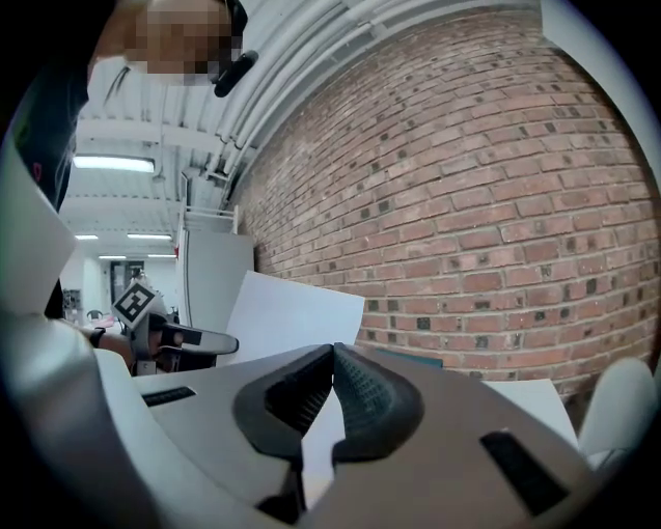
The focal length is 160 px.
From where the picture was taken, the spot at pixel x=456, y=246 is about 0.39 m away.
The actual distance between the spot at pixel x=410, y=315 and the spot at pixel x=233, y=239 is close to 1.28 m.
Along the camera's viewing axis, the spot at pixel x=233, y=239 is 1.13 m out.
Of the spot at pixel x=249, y=179 and the spot at pixel x=262, y=268, the lower depth value goes to the spot at pixel x=262, y=268.
